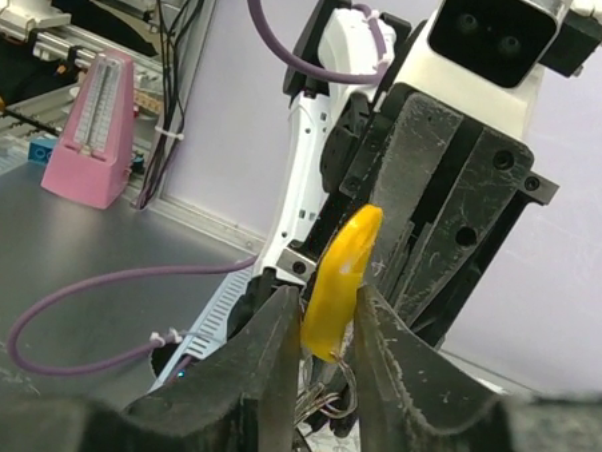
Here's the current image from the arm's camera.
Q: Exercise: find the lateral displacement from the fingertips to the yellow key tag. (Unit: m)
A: 0.004 m right
